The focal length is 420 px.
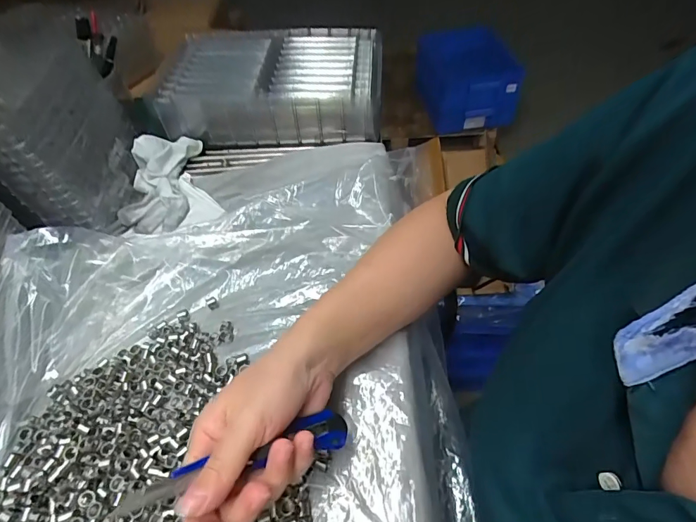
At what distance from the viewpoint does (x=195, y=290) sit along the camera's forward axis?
1.338 feet

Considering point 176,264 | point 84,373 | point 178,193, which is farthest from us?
point 178,193

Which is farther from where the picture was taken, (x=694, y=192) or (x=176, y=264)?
(x=176, y=264)

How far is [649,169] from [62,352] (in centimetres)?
45.1

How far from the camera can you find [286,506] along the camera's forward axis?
287 millimetres

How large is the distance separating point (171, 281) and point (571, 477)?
1.167ft

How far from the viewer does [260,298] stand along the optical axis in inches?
15.80

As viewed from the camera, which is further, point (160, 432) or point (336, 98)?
point (336, 98)

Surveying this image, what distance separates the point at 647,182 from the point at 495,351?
75.1 centimetres

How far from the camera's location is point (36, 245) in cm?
35.2

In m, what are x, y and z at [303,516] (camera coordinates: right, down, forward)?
(-0.030, 0.171, 0.281)

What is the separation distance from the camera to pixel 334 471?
0.30 metres

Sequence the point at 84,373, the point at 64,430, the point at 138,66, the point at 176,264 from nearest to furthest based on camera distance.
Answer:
the point at 64,430 → the point at 84,373 → the point at 176,264 → the point at 138,66

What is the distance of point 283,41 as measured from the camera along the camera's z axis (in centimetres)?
60.3

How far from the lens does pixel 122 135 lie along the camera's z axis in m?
0.49

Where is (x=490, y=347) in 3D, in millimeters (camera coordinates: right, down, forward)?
(301, 184, 891)

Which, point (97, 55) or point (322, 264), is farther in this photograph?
point (97, 55)

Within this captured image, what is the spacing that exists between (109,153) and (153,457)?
0.32 meters

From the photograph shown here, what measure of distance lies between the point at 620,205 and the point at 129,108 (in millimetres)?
608

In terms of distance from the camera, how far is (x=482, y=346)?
0.89 m

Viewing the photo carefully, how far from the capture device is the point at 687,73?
0.19 meters

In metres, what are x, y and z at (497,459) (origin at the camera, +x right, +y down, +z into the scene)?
(0.094, 0.125, 0.264)

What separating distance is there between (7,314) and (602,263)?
430mm
